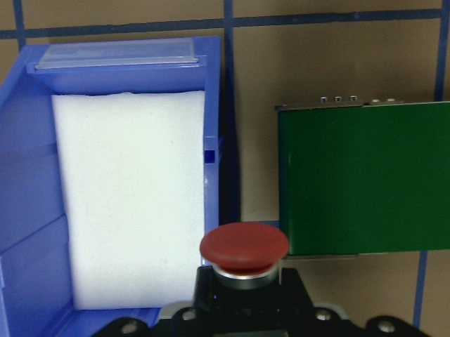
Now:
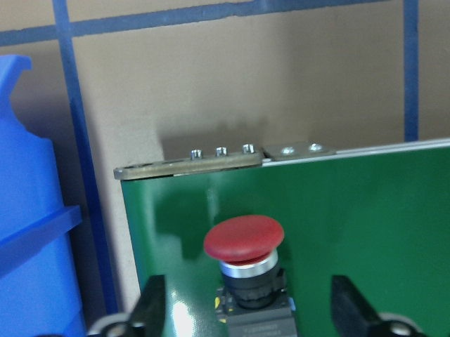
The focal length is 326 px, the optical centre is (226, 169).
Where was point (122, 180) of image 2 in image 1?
[282, 111]
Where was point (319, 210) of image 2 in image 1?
[391, 134]
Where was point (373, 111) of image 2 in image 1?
[416, 86]
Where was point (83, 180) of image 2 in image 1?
[227, 119]
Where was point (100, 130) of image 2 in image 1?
[243, 87]
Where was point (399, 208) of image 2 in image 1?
[434, 136]
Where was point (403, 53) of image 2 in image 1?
[438, 51]
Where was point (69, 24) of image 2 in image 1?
[232, 18]
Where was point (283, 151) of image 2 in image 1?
[373, 100]
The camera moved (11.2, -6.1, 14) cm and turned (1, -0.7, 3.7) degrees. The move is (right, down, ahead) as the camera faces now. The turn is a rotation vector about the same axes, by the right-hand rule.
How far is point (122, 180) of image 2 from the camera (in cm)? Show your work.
In image 1: (282, 111)
Lens distortion: small
With the camera's turn undone = (282, 111) rotated by (-1, 0.7, -3.7) degrees = (282, 113)
Parallax in x = 282 - 122 = 160 px
Pixels from centre = 282 - 226 = 56 px
Depth = (focal length × move right - pixels from centre × move ahead) / parallax = (326 × 11.2 - 56 × 14) / 160 = (3651.2 - 784) / 160 = 2867.2 / 160 = 17.9 cm
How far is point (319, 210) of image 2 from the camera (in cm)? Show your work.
In image 1: (391, 134)
Lens distortion: small
With the camera's turn undone = (391, 134) rotated by (-1, 0.7, -3.7) degrees = (393, 129)
Parallax in y = 129 - 210 = -81 px
Pixels from centre = 129 - 169 = -40 px
Depth = (focal length × move down - pixels from centre × move ahead) / parallax = (326 × (-6.1) - (-40) × 14) / (-81) = (-1988.6 - (-560)) / (-81) = -1428.6 / (-81) = 17.6 cm
